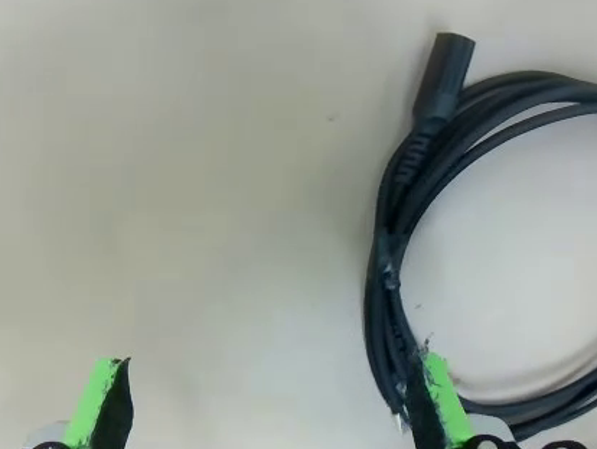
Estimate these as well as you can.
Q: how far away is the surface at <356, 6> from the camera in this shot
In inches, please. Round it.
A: Looks like 7in.
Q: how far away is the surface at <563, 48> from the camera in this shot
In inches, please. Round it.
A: Looks like 7in.
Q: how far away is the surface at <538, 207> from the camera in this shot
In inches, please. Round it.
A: Looks like 8in.
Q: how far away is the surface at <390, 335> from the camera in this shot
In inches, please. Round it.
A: Looks like 8in.
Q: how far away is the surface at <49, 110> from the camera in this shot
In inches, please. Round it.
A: Looks like 7in.
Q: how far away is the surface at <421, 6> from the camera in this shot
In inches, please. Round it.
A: Looks like 7in.
